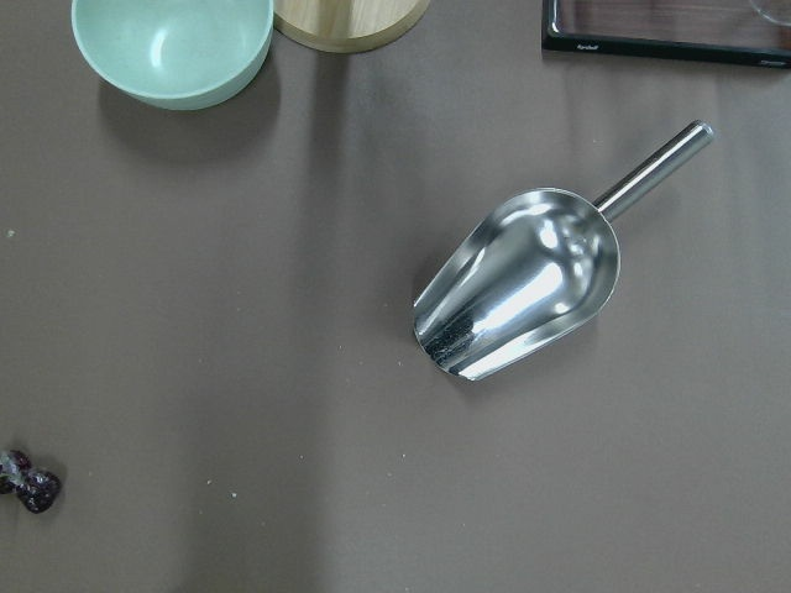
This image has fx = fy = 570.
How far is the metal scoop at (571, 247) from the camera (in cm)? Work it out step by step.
Actual size ≈ 8.9 cm
Edge pixels: (539, 189), (603, 304)
Size in pixels = sqrt((603 - 539)^2 + (304 - 189)^2) = 132 px
Distance = focal length * actual size / size in pixels = 570 * 8.9 / 132 = 38.4 cm
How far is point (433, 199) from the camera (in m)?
0.426
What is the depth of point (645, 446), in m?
0.401
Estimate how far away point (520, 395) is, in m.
0.404
